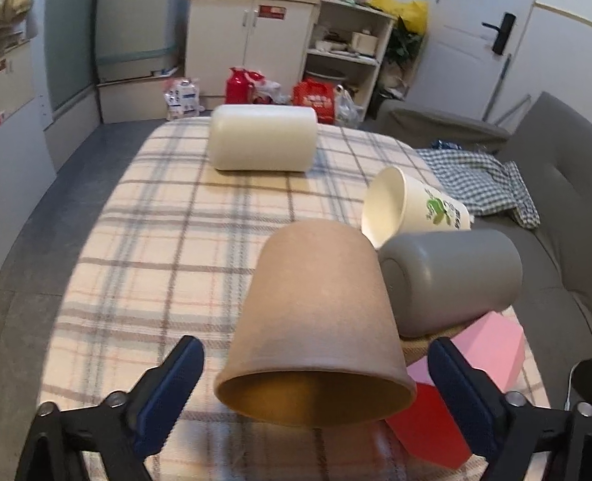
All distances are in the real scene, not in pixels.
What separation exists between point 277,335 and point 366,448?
0.103 m

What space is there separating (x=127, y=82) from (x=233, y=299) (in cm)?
175.5

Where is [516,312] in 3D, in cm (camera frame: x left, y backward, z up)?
(-47.3, -47.0, -14.7)

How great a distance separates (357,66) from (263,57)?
0.662 m

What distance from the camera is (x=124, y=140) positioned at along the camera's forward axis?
1285mm

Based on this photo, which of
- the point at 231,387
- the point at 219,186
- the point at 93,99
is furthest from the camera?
the point at 93,99

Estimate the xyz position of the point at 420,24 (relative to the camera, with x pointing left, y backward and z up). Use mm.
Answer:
(-768, -1349, 1432)

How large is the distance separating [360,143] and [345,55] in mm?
1537

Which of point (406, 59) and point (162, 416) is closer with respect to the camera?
point (162, 416)

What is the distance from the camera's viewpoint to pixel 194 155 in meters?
0.303

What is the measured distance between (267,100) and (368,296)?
1.539 metres

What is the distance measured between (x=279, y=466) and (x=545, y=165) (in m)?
1.073

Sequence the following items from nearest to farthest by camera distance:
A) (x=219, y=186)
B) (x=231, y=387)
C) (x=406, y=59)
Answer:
(x=231, y=387), (x=219, y=186), (x=406, y=59)

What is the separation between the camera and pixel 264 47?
1374 millimetres

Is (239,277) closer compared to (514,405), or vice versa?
(514,405)

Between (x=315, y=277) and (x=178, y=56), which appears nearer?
(x=315, y=277)

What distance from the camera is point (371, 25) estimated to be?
4.840 feet

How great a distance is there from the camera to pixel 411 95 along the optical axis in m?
1.749

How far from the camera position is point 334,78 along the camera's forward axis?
1593mm

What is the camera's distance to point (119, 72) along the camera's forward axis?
1.236 m

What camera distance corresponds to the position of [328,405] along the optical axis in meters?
0.139

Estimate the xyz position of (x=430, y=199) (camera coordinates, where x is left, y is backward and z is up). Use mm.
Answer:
(-103, -204, 33)

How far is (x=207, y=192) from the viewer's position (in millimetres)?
261
